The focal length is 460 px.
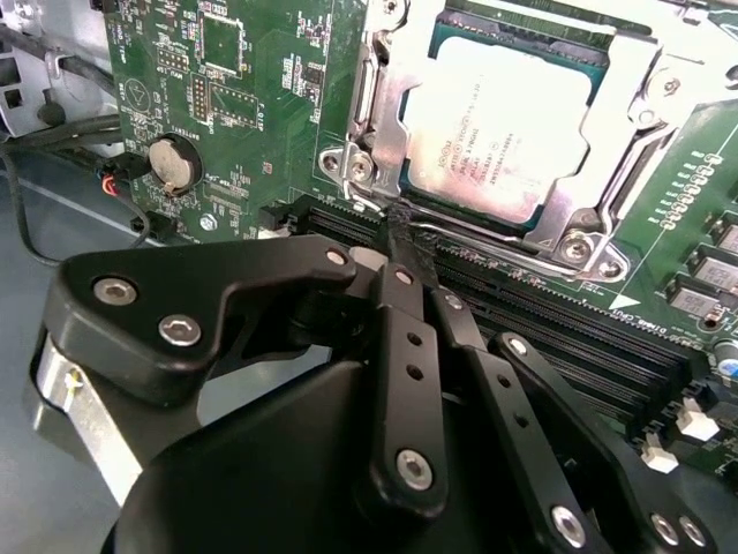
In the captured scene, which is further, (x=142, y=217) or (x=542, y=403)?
(x=142, y=217)

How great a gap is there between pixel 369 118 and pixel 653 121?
2.89 inches

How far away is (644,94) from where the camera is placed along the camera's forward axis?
10.5 centimetres

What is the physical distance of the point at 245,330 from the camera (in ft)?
0.317

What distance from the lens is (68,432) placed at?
0.076 metres

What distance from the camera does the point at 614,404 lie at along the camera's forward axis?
6.26 inches

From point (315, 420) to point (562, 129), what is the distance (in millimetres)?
93

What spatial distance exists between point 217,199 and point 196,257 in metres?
0.106

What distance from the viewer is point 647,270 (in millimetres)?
132

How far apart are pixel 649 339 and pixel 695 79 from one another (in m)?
0.078

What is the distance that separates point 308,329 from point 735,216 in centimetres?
11.0

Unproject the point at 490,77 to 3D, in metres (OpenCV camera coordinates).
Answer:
(0.031, -0.050, 0.115)

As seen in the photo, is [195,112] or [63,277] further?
[195,112]

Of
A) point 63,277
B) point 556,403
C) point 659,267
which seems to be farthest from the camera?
point 659,267

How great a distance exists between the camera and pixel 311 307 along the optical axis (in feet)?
0.350

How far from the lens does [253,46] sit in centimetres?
14.5

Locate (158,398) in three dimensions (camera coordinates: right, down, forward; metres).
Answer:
(-0.032, 0.019, 0.069)

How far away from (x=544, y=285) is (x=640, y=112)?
0.059 m

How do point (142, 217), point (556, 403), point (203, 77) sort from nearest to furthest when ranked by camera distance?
1. point (556, 403)
2. point (203, 77)
3. point (142, 217)

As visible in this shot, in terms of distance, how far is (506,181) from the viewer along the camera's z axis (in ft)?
0.417

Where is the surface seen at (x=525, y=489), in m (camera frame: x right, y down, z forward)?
(0.024, 0.033, 0.069)

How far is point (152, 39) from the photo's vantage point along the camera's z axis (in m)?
0.159

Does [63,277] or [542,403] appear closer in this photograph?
[63,277]
